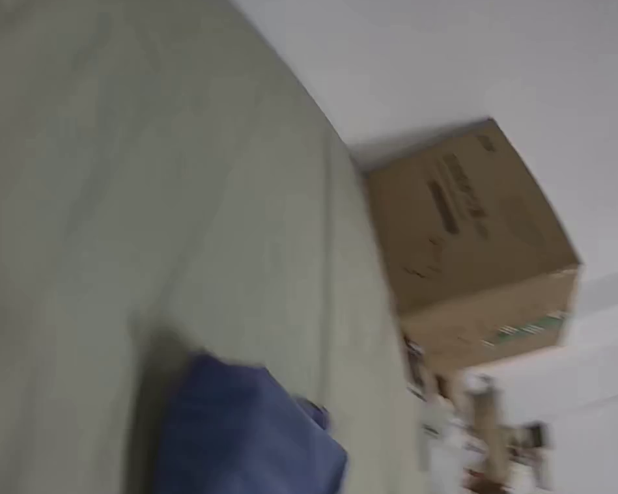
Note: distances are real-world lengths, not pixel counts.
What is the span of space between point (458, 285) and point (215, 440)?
0.816m

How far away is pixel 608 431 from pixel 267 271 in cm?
359.9

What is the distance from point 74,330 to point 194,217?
15.8 cm

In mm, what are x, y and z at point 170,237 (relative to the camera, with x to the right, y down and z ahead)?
(-102, -10, 265)

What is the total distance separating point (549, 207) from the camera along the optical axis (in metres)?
0.868

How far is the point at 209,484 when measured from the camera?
150mm

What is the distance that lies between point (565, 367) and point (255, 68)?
2652 mm

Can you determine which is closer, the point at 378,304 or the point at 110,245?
the point at 110,245

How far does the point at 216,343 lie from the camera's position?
0.864 ft

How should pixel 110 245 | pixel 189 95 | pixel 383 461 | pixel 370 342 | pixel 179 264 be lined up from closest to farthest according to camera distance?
pixel 110 245
pixel 179 264
pixel 189 95
pixel 383 461
pixel 370 342

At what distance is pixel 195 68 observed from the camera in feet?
1.426

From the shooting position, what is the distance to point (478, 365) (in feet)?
3.771

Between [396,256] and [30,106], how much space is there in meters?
0.922

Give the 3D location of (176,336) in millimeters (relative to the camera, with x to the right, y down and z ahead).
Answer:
(-88, 57, 228)

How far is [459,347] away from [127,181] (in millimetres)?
1031

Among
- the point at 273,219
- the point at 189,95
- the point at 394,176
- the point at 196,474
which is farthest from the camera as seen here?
the point at 394,176

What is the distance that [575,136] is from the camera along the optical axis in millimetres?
1132

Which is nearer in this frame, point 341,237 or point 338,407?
point 338,407

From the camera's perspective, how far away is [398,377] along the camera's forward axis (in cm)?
77.8

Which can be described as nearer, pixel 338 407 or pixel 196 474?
pixel 196 474

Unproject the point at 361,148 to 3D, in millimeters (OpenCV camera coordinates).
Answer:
(171, -331, 1218)

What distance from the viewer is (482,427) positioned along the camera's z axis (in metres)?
1.548

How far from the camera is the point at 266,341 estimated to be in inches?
12.93
